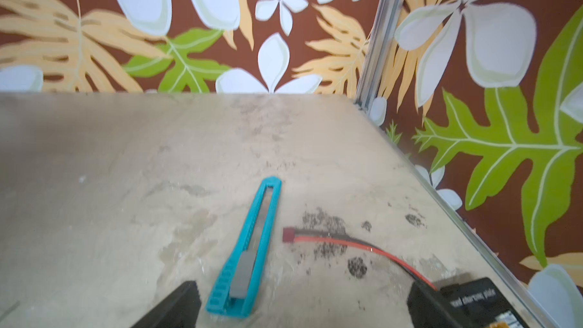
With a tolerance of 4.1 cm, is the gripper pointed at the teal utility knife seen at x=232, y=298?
no
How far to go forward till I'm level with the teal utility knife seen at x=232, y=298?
4.3 cm
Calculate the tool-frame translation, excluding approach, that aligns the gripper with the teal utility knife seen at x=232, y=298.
5.4 cm left and 6.6 cm down
